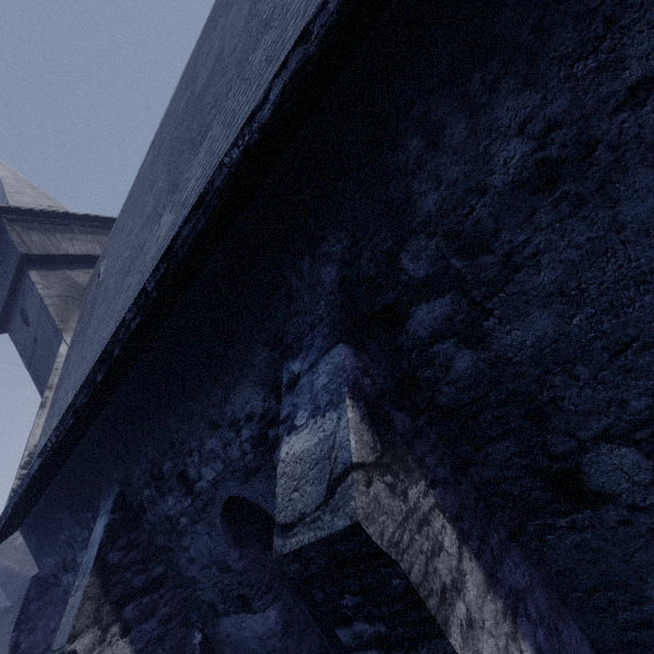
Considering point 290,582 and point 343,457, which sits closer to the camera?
point 343,457

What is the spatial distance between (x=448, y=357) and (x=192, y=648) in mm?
4746

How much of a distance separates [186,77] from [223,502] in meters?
8.01

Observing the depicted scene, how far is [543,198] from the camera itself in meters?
2.11

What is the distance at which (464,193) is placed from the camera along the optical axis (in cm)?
229

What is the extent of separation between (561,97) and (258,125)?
5.36 feet

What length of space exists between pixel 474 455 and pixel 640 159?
1.82 meters

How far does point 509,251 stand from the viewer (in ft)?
7.29

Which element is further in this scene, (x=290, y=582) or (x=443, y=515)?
(x=290, y=582)

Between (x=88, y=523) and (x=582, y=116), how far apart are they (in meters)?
7.50

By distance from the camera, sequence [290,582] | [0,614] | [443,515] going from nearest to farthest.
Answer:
1. [443,515]
2. [290,582]
3. [0,614]

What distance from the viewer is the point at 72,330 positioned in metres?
10.3

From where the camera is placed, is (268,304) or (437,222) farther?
(268,304)

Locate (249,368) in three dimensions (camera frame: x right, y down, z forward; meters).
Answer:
(-0.71, 0.38, 3.37)

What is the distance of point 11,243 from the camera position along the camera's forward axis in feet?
34.0

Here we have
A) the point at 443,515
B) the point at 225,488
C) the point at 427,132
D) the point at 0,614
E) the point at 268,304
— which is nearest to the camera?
the point at 443,515

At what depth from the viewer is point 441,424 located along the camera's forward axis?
8.46ft

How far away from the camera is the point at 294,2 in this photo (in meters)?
3.15

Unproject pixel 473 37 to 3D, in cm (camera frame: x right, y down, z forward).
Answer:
(78, -155, 215)

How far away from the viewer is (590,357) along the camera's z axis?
211cm

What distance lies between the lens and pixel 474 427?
8.11 ft

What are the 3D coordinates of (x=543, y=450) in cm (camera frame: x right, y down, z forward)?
(129, 75, 229)

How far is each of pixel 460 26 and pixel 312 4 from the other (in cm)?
115
